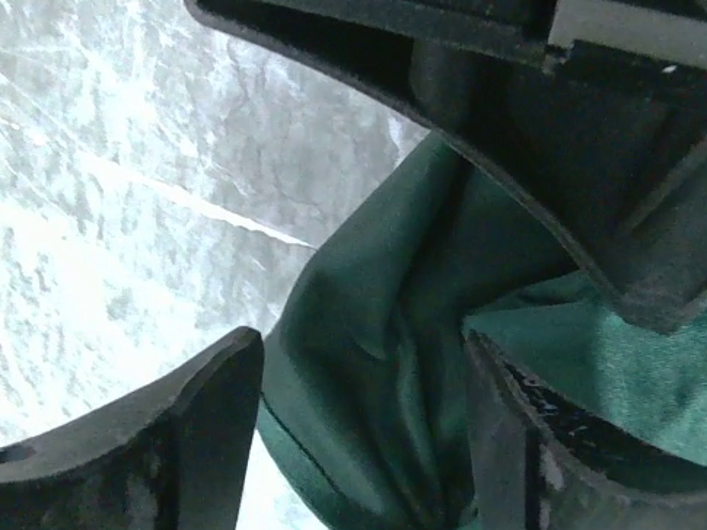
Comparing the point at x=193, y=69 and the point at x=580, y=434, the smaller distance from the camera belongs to the point at x=580, y=434.
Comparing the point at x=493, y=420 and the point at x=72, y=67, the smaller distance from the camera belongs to the point at x=493, y=420.
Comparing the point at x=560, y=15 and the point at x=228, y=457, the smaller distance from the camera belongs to the point at x=560, y=15.
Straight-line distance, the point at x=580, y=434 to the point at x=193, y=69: 17 cm.
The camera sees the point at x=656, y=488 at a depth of 6 cm.
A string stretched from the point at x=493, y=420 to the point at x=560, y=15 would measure 7 cm.
